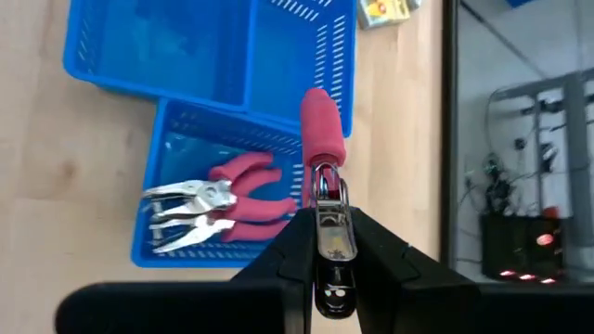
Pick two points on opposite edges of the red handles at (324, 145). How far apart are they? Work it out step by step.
Physical span ≈ 1.9 cm
Edge pixels: (302, 147), (345, 145)
Apparent span = √((345 − 302)² + (147 − 145)²) = 43 px
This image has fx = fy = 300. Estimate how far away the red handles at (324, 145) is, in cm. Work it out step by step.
Distance = focal length × physical span ÷ apparent span = 300 × 1.9 ÷ 43 = 13.3 cm
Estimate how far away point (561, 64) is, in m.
3.578
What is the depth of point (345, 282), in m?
0.079
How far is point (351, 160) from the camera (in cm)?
36.3
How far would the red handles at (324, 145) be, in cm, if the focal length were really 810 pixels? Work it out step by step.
Distance = focal length × physical span ÷ apparent span = 810 × 1.9 ÷ 43 = 35.8 cm
